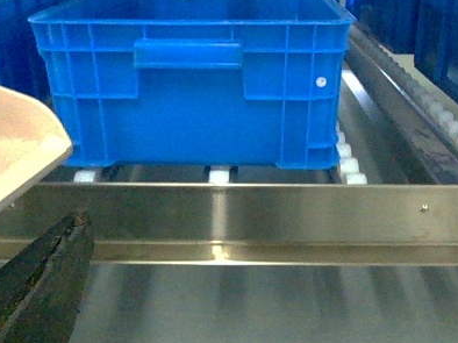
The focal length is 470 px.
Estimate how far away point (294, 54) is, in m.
0.452
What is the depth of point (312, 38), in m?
0.445
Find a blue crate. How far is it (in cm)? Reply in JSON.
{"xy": [214, 70], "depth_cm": 46.1}
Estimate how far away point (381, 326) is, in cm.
73.0
